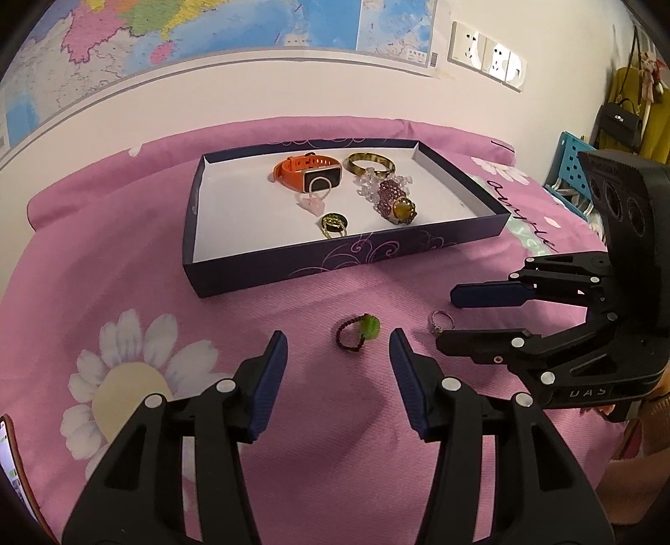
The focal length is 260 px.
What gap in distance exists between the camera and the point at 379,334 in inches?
5.77

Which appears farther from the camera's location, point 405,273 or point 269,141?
point 269,141

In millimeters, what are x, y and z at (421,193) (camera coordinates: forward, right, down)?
(277, 97, -89)

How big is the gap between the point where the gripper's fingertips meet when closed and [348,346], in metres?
0.019

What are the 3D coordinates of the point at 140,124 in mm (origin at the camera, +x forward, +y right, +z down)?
(240, -281, -207)

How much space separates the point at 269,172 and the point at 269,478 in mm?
281

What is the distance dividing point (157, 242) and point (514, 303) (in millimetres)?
283

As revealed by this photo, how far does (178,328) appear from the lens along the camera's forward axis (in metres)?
0.137

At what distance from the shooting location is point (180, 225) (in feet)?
0.662

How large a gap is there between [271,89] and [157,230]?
249mm

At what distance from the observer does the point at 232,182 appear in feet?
0.834

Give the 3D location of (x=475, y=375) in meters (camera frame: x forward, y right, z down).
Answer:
(0.135, 0.087, 0.066)

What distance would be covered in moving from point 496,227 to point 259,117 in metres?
0.339

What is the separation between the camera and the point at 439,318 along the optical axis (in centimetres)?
16.4

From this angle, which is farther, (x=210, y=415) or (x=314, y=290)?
(x=314, y=290)

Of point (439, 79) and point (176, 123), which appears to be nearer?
point (176, 123)

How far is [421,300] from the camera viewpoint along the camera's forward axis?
17.3 cm

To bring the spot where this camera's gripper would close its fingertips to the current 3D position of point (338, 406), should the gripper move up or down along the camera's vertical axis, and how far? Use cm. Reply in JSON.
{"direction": "down", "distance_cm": 3.6}

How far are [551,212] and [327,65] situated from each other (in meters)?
0.429

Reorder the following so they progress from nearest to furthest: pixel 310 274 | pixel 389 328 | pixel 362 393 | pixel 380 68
pixel 362 393, pixel 389 328, pixel 310 274, pixel 380 68

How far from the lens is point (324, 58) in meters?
0.277

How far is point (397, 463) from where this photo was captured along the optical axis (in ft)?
0.327

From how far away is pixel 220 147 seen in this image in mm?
300

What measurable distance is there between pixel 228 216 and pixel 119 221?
13.4cm

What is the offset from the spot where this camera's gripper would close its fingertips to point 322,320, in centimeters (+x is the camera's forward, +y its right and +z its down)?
(2.5, -0.9, -0.4)

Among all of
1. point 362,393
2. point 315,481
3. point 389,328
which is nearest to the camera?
point 315,481

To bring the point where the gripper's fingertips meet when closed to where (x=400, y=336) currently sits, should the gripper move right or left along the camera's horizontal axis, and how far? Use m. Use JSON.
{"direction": "right", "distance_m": 0.028}
